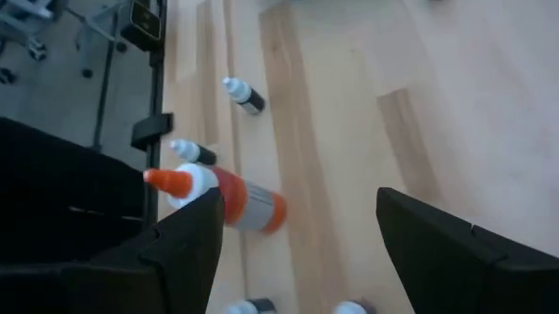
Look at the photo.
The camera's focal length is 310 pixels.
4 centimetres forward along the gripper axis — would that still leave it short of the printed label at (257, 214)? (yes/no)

Yes

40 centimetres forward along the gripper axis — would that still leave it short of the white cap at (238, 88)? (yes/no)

No

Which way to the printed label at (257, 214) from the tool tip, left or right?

Left

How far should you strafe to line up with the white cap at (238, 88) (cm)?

Left 3.9 centimetres

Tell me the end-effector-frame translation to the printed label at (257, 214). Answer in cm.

Left 2.1 centimetres, down 6.0 centimetres, forward 8.1 centimetres

